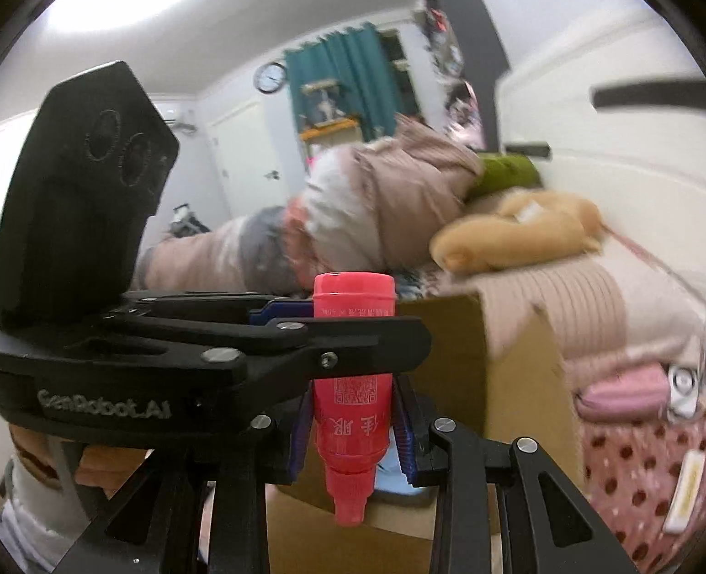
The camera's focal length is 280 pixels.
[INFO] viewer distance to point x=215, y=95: 2790 millimetres
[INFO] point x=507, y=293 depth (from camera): 341 millimetres
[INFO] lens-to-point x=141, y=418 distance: 36 millimetres
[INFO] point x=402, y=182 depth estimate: 611 millimetres
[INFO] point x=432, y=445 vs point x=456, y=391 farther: point x=456, y=391
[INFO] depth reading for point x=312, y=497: 189 millimetres
